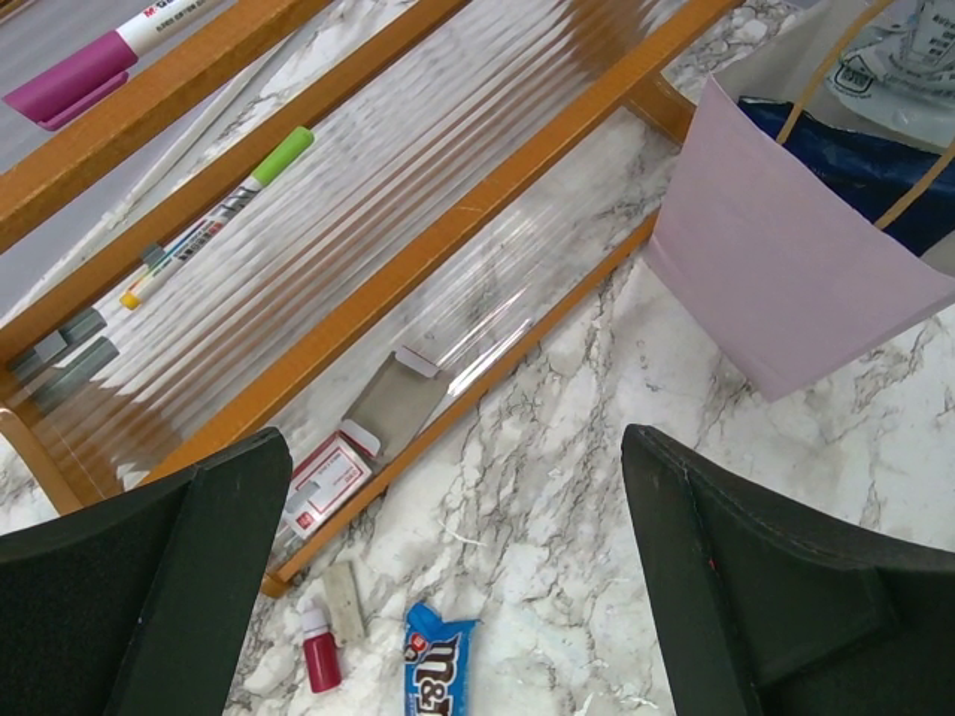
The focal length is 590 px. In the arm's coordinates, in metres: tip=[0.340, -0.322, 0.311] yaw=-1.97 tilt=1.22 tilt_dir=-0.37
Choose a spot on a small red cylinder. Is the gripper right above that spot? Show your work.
Small red cylinder: pixel (320, 642)
Spot straight below the gripper: (498, 528)
Gap right in the image ≈ -0.120 m
Gap up in the image ≈ -0.075 m
Image right, in the arm's axes = (cos(yaw), sin(yaw)) = (cos(-1.97), sin(-1.97)) = (-0.389, -0.921)
Image up, in the arm's axes = (-sin(yaw), cos(yaw)) = (0.921, -0.389)
Move = gap right * image right + gap up * image up = -0.120 * (-0.389, -0.921) + (-0.075) * (0.921, -0.389) = (-0.022, 0.140) m
Goal = tip + move = (0.340, -0.322) + (-0.022, 0.140) = (0.318, -0.182) m
Length of the move = sqrt((-0.022)^2 + 0.140^2) = 0.142 m
Lined up (within 0.02 m)? 0.142 >= 0.02, so no
